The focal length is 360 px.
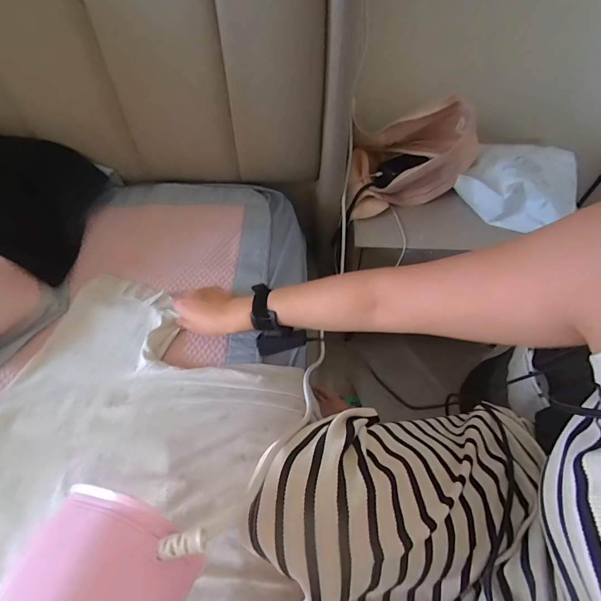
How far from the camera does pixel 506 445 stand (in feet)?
1.311

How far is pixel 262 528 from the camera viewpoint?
0.965 ft

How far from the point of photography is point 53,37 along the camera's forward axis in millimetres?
522

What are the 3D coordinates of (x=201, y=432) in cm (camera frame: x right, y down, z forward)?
(-12.6, 16.8, 46.7)

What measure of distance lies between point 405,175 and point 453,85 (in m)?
0.163

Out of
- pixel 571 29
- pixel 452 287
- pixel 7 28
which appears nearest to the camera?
pixel 452 287

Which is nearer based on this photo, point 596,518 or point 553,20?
point 596,518

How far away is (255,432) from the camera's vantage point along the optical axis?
1.556ft

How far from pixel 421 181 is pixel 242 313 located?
48.0 centimetres

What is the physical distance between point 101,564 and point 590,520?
11.68 inches

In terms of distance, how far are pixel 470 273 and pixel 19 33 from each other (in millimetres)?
679

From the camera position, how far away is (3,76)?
0.554 meters

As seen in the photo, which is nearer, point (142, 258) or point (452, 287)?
point (452, 287)

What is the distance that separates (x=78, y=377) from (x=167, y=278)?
19.4 centimetres

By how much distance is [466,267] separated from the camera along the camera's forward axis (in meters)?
0.314

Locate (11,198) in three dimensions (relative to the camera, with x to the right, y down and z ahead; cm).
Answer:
(-46.6, -16.5, 58.8)

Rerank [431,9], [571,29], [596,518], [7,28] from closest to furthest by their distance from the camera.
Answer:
[596,518] → [431,9] → [7,28] → [571,29]

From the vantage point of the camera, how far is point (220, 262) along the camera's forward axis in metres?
0.617

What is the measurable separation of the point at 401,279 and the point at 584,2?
20.25 inches

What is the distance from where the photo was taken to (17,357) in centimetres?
53.0

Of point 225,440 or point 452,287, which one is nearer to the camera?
point 452,287

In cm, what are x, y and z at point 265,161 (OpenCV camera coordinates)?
(-7.4, -28.8, 75.7)

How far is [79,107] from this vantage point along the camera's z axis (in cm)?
59.6
